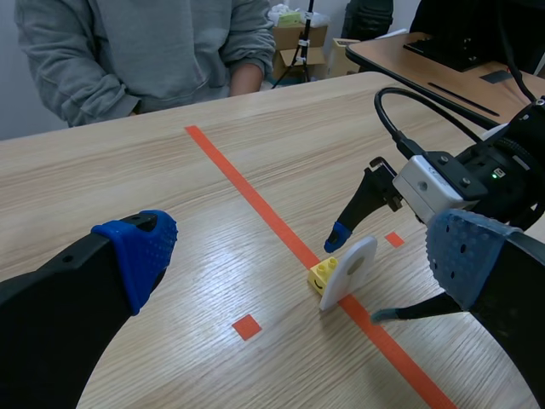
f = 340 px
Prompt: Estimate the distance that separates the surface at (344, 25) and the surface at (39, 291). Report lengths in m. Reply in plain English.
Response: The real-world distance between the surface at (344, 25) and the surface at (39, 291) is approximately 2.513 m.

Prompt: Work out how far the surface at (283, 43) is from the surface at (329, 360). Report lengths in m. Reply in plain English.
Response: Going straight from the surface at (283, 43) to the surface at (329, 360) covers 2.081 m.

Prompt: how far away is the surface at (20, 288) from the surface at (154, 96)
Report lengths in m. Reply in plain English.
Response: A straight line from the surface at (154, 96) to the surface at (20, 288) would be 0.752 m long.

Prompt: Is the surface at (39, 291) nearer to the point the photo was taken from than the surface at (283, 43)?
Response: yes

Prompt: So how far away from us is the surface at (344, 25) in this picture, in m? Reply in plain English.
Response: The range from the camera to the surface at (344, 25) is 2.191 m.

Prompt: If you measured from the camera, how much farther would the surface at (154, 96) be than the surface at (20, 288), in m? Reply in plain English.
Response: With the surface at (20, 288) set to zero depth, the surface at (154, 96) sits at 0.669 m.

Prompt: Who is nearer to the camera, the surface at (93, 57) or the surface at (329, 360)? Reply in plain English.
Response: The nearer to the camera, of the surface at (93, 57) and the surface at (329, 360), is the surface at (329, 360).

